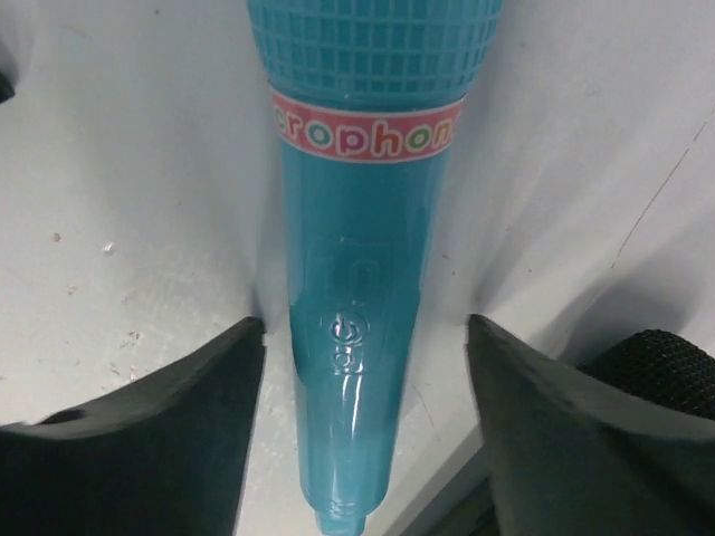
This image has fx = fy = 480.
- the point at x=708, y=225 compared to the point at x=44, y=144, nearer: the point at x=44, y=144
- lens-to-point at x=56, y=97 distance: 112 mm
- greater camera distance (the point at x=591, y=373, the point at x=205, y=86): the point at x=591, y=373
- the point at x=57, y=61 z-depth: 108 mm
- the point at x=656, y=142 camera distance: 124 mm
